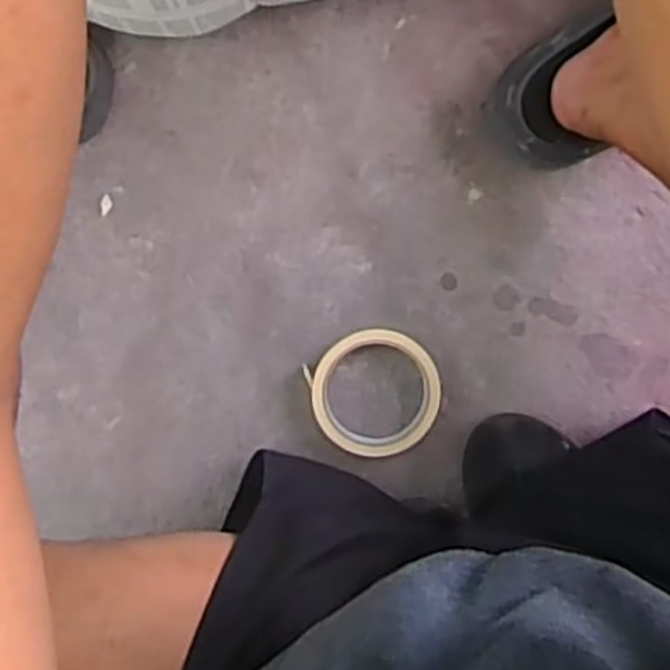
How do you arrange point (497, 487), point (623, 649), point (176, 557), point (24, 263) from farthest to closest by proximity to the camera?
point (497, 487)
point (176, 557)
point (623, 649)
point (24, 263)

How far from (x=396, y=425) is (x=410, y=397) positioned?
0.03 metres

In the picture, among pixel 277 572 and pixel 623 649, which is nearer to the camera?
pixel 623 649

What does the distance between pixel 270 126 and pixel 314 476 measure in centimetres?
26.8

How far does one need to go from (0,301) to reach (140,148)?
1.579 ft

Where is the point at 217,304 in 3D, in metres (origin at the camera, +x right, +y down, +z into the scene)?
(-0.091, -0.024, 0.691)

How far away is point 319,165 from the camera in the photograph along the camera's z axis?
685 mm

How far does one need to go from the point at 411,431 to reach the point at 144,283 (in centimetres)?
23.7

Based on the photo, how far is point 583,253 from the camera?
694 millimetres

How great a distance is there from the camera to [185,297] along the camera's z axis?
0.69 meters

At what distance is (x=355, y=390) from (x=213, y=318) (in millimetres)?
125

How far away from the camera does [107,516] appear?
0.70 meters

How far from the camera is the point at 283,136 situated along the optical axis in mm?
684

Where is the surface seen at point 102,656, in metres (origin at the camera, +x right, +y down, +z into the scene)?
(-0.120, 0.166, 0.466)

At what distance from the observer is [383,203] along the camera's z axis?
0.69 metres

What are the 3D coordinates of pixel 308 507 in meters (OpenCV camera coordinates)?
(-0.017, 0.113, 0.585)

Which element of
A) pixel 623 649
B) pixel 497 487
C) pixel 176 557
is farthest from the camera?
pixel 497 487

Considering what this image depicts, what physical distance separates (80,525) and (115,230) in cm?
23.1

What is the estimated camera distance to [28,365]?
68.9cm

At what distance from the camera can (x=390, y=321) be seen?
0.69 m

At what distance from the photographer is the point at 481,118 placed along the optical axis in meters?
0.68

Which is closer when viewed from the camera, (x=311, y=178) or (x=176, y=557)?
(x=176, y=557)

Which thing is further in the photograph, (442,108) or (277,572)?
(442,108)
